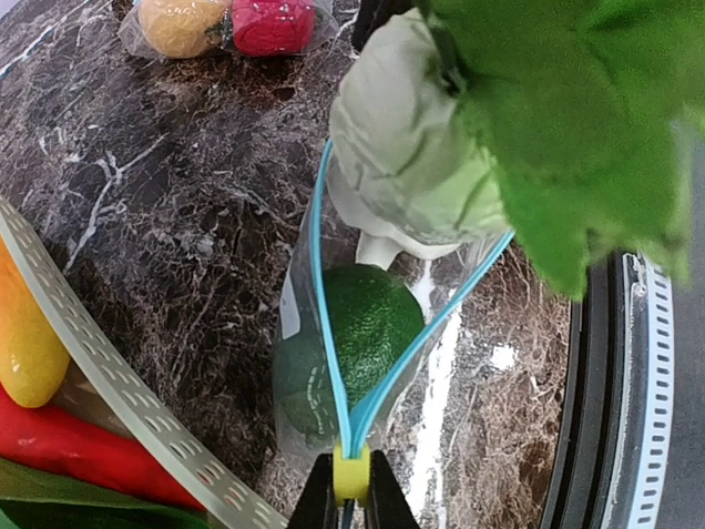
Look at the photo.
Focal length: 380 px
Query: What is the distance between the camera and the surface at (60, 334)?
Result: Around 10.8 cm.
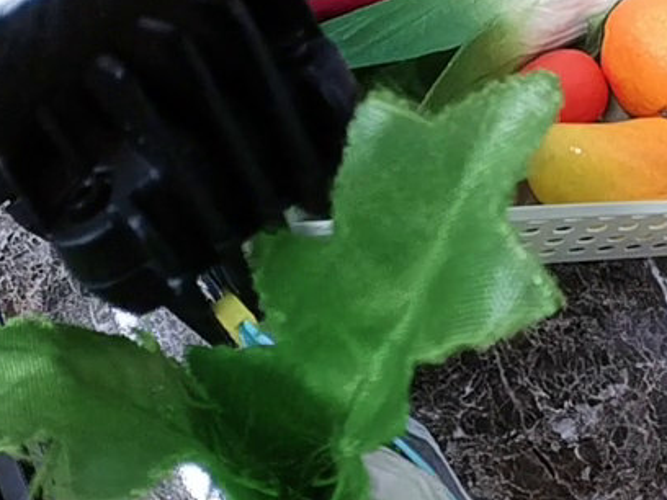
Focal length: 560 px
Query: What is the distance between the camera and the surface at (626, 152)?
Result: Around 22.0 cm.
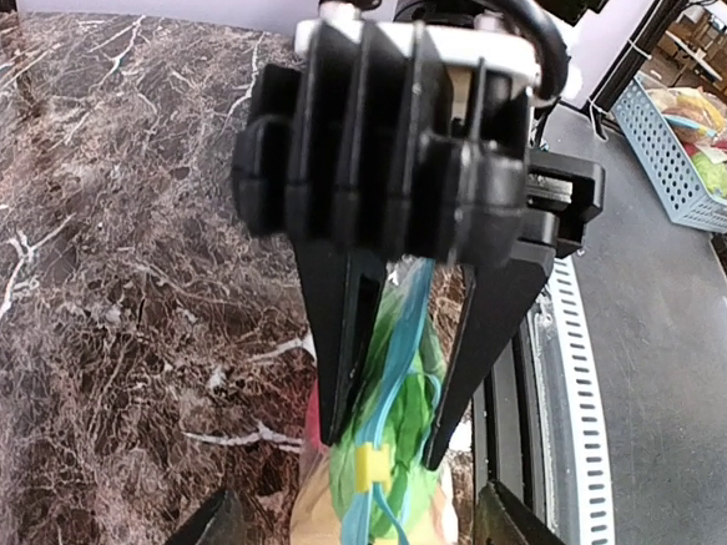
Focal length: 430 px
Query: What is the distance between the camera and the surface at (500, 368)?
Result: Around 29.9 cm.
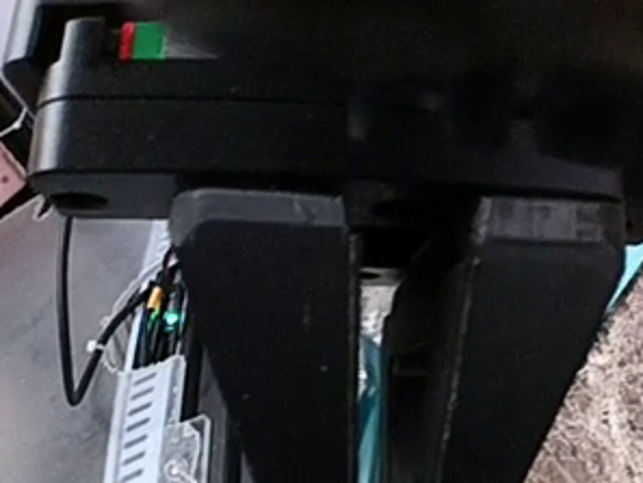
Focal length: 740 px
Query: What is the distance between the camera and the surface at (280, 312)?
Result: Around 7.9 cm.
